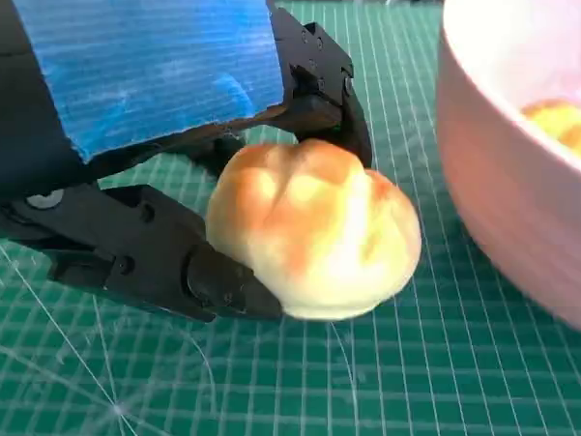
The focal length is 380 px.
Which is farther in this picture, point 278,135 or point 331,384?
point 278,135

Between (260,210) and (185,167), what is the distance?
0.382ft

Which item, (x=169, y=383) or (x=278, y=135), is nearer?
(x=169, y=383)

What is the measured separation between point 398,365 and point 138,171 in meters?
0.170

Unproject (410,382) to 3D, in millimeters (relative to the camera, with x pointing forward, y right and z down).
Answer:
(147, 47, 64)

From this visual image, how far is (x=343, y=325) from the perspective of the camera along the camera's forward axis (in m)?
0.161

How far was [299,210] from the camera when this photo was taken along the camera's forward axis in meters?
0.119

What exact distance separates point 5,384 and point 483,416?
0.594 feet

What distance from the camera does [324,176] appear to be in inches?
4.84

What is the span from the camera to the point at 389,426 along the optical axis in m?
0.137

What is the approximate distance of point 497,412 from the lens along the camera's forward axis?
0.459 feet

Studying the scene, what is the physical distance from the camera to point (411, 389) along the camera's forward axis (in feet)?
0.476

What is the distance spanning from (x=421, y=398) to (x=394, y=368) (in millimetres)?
14

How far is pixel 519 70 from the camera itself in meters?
0.176

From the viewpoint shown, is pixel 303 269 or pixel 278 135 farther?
pixel 278 135

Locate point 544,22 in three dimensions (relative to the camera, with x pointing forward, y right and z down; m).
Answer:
(0.175, 0.120, -0.092)

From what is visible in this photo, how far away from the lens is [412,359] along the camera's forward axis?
152 mm

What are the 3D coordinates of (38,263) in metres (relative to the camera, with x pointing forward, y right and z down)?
(0.177, -0.119, 0.021)

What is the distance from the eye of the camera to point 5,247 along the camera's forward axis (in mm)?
182

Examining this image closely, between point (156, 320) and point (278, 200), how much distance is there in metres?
0.083

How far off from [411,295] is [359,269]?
6.3 cm
